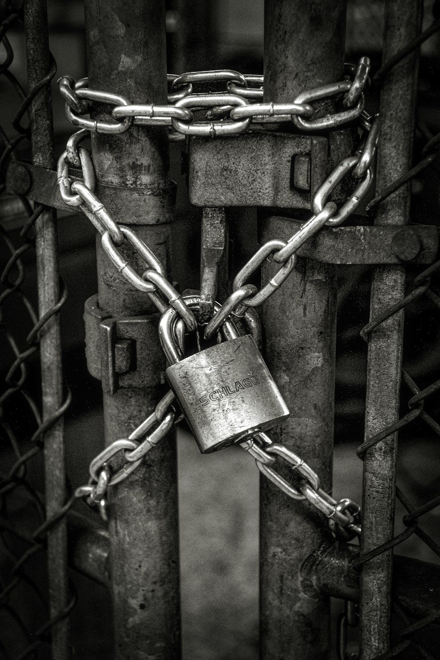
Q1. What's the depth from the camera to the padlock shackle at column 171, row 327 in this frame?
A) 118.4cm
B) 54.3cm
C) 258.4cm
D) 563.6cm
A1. B

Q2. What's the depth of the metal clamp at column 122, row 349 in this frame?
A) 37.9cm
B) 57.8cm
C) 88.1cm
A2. B

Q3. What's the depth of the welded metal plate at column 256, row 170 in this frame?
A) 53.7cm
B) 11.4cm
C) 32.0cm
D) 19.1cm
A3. A

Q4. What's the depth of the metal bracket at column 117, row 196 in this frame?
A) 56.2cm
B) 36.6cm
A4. A

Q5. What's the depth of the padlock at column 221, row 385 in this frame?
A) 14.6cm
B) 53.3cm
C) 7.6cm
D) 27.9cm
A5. B

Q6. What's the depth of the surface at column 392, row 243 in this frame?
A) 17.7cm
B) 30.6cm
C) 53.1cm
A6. C

